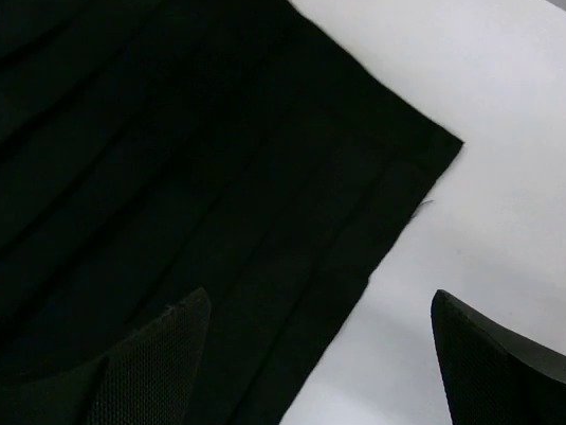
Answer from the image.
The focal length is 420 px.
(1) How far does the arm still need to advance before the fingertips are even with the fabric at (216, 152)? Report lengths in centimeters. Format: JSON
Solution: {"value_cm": 16.6}
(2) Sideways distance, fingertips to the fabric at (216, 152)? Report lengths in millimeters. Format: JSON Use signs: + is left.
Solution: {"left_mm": 83}
